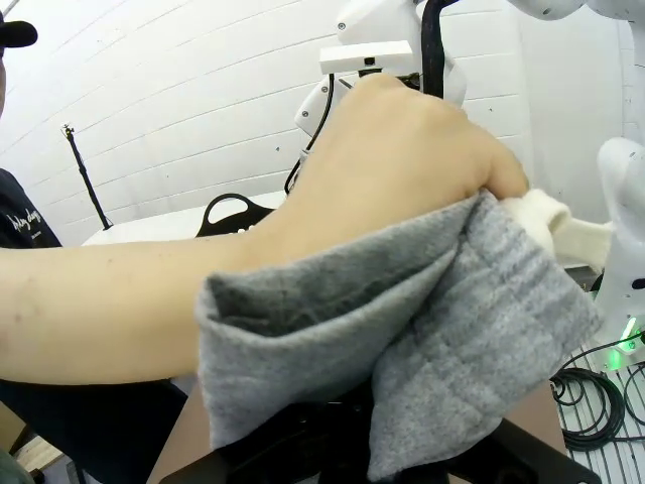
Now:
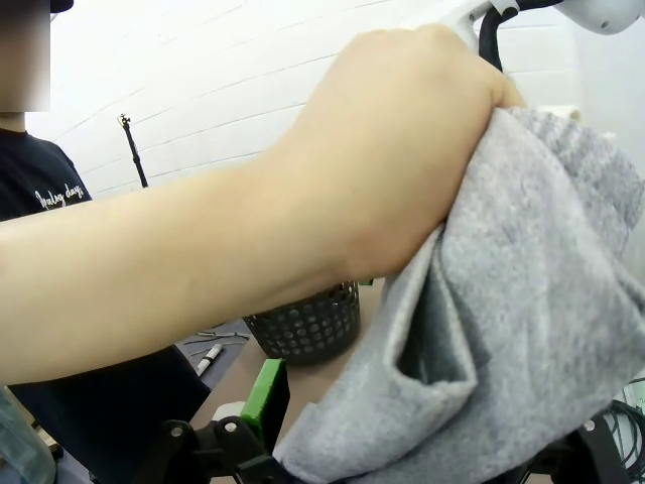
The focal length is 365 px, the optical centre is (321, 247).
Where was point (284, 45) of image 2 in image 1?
[225, 44]
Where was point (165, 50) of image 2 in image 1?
[105, 56]
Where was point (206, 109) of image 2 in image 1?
[148, 113]
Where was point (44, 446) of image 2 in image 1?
[25, 472]
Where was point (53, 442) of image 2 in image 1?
[36, 465]
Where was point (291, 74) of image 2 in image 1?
[233, 72]
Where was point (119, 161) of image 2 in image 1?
[64, 173]
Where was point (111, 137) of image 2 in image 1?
[53, 149]
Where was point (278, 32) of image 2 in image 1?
[218, 31]
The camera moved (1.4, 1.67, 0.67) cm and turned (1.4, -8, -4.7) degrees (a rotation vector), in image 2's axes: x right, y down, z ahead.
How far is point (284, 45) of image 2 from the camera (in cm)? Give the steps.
Match in image 1: (225, 44)
Lens distortion: too large to triangulate
Depth ≈ 157.8 cm
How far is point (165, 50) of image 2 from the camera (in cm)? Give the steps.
Match in image 1: (105, 56)
Lens distortion: too large to triangulate
Depth ≈ 174.8 cm
